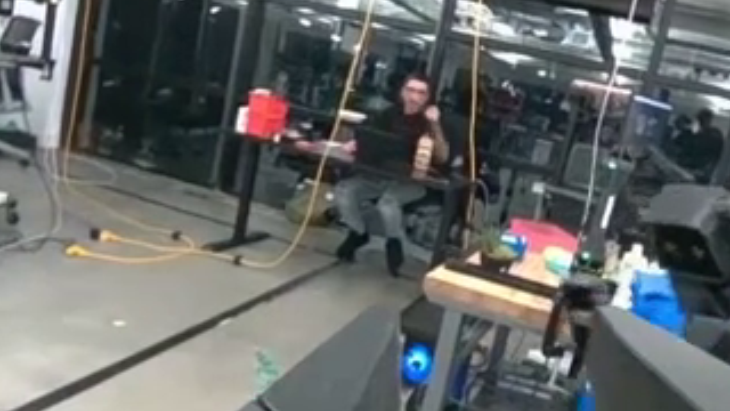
Depth to the spot at x=537, y=83, please.
(a) 488 cm
(b) 237 cm

a

I want the one farther from the camera, the spot at x=286, y=151 or the spot at x=258, y=215.
(a) the spot at x=286, y=151
(b) the spot at x=258, y=215

b

Find the difference in distance from the camera, the spot at x=242, y=291 versus the spot at x=3, y=309.
(a) 83 cm
(b) 55 cm
(c) 125 cm
(d) 36 cm

a

At what distance from the camera does the spot at x=133, y=313 appear?
(a) 360 cm
(b) 704 cm

a

